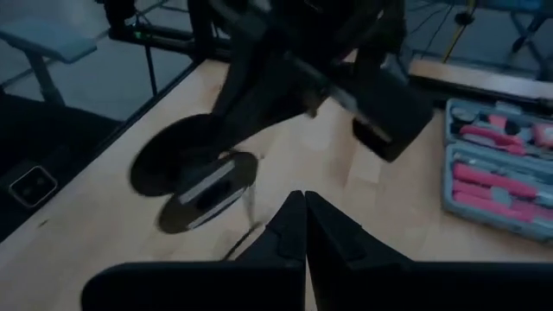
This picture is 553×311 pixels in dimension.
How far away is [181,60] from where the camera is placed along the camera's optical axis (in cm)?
65.3

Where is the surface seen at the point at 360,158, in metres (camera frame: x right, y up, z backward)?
(0.129, -0.002, -0.441)

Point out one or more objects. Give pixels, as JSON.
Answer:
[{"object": "cord", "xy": [243, 238]}]

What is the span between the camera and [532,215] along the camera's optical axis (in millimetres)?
352

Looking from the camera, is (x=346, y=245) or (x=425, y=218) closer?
(x=346, y=245)

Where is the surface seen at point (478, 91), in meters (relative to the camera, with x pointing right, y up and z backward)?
(0.389, 0.129, -0.543)

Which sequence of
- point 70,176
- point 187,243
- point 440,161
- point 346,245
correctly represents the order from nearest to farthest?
point 346,245, point 187,243, point 70,176, point 440,161

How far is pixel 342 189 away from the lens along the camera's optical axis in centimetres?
40.0

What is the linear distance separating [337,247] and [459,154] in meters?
0.442

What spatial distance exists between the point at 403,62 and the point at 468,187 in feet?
0.939

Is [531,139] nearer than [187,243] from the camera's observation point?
No

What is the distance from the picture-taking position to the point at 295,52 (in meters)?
0.167

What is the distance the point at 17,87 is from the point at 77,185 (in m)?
2.033

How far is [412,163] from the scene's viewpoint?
17.17 inches

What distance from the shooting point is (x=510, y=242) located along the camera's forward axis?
34.9cm

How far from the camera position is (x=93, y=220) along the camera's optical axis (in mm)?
357

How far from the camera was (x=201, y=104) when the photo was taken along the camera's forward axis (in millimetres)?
529
